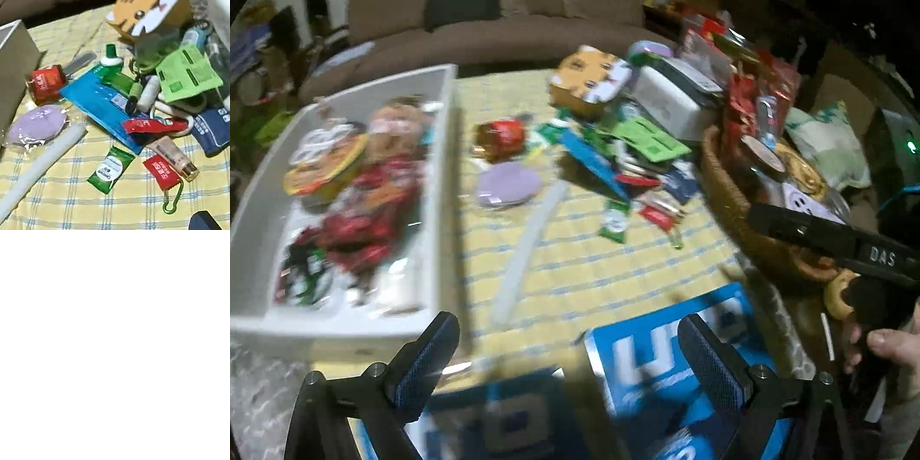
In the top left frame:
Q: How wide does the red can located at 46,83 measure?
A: My estimate is 6 cm.
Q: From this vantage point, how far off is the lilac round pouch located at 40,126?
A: Depth: 37 cm.
